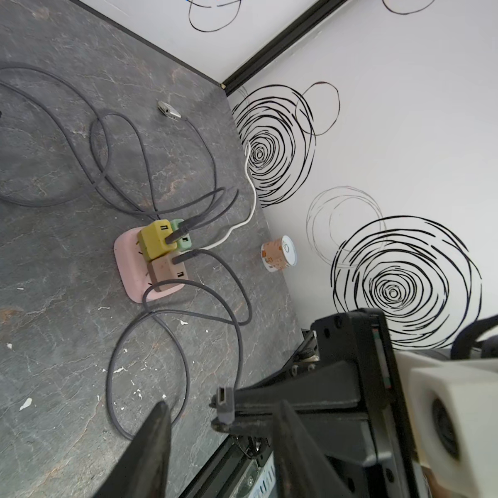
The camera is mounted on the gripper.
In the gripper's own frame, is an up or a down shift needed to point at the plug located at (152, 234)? down
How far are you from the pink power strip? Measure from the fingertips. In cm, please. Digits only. 29.7
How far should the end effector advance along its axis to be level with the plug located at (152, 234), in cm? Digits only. 27.2
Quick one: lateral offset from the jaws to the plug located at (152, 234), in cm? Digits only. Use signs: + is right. -9.2
